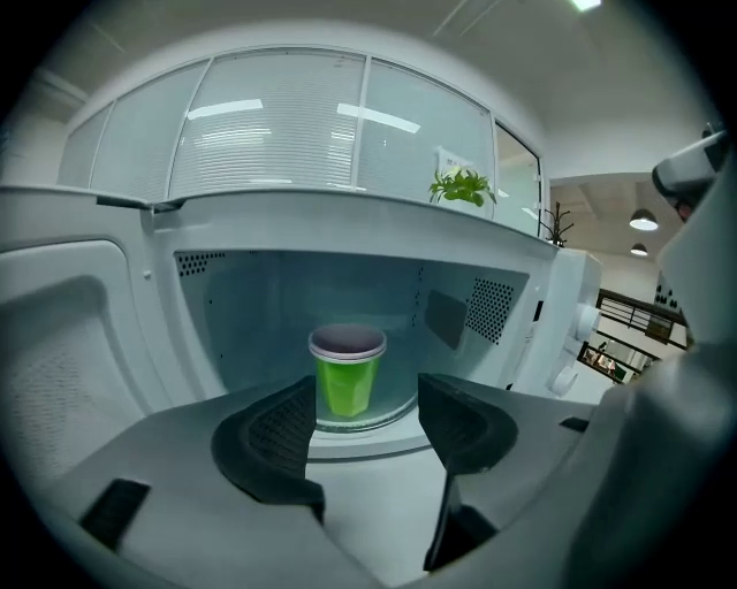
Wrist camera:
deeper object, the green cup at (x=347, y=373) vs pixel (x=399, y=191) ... Pixel (x=399, y=191)
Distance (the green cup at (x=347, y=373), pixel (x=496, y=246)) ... 0.164 m
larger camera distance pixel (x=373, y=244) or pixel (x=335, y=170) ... Pixel (x=335, y=170)
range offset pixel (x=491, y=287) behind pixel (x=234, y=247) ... 0.089 m
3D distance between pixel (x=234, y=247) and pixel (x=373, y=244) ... 0.084 m
